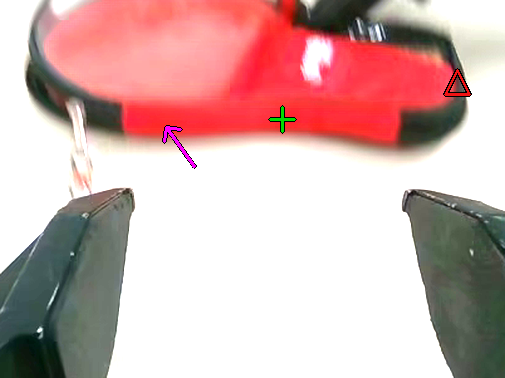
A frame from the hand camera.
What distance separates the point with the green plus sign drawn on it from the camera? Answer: ~27.1 cm.
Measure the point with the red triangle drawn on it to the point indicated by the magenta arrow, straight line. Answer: ~16.7 cm.
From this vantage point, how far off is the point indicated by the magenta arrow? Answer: ~26.5 cm.
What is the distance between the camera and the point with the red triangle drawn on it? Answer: ~28.5 cm.
